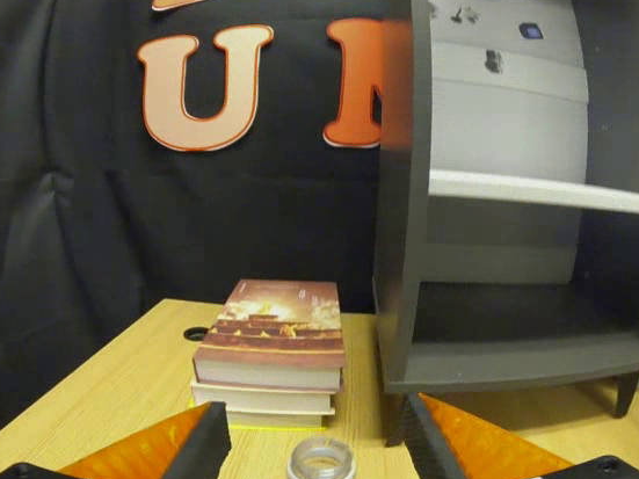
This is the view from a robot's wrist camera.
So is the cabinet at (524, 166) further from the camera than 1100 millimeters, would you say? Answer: no
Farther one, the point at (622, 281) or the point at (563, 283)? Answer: point at (563, 283)
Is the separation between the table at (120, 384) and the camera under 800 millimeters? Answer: yes
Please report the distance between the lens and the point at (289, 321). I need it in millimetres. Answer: 471
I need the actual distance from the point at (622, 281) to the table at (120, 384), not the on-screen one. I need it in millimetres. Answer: 791
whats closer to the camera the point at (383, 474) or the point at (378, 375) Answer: point at (383, 474)
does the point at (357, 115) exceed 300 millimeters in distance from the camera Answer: yes
